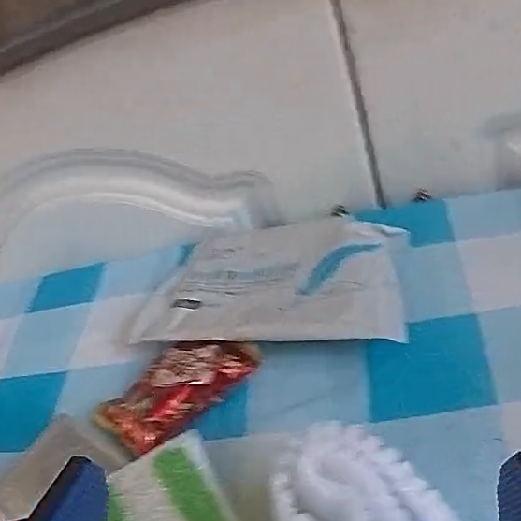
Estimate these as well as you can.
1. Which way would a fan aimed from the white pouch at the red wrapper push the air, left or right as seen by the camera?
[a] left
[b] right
a
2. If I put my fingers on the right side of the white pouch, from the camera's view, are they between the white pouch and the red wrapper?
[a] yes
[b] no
b
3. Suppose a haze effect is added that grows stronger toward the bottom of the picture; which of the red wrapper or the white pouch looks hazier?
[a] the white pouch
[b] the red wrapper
b
